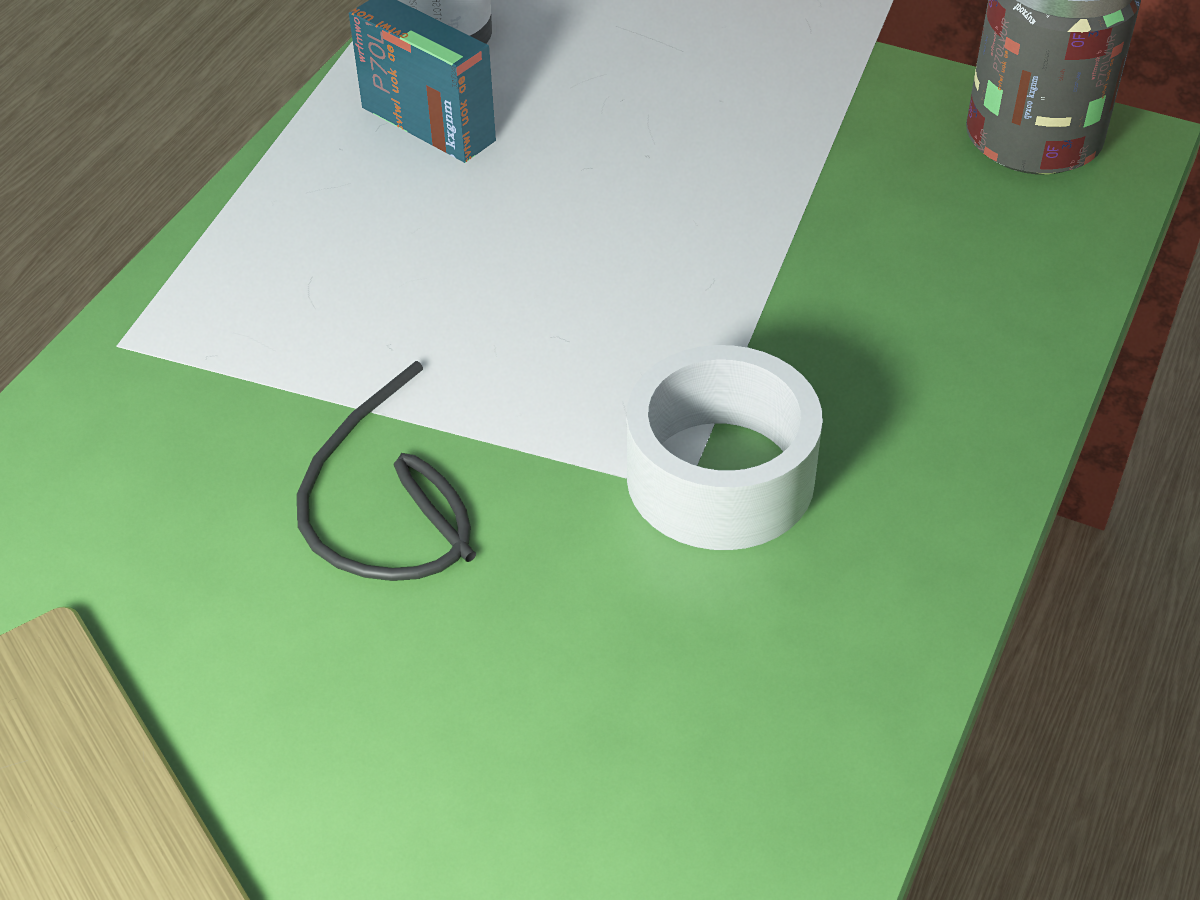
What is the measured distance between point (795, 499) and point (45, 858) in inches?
15.12

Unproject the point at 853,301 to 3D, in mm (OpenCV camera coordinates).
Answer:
(145, -85, 970)

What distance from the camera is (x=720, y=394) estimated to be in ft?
2.919

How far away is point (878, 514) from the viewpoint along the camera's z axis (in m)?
0.864

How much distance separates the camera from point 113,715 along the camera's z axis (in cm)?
77.4

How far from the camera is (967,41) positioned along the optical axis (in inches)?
59.32

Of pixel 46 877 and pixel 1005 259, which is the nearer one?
pixel 46 877

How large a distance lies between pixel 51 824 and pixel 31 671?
85 mm

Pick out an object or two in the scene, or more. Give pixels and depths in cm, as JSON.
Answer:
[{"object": "box", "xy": [424, 77], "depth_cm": 103.0}]

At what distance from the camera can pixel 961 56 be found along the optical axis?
152.0cm

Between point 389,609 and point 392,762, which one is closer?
point 392,762

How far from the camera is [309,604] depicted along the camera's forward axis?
0.830 m

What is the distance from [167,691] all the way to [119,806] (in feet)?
0.228

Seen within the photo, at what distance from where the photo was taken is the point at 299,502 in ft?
2.838

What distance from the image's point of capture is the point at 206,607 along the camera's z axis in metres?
0.830

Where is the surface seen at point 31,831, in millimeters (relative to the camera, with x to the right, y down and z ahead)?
(-246, 165, 735)

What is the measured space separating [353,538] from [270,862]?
18.2cm

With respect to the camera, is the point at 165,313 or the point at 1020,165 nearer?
the point at 165,313
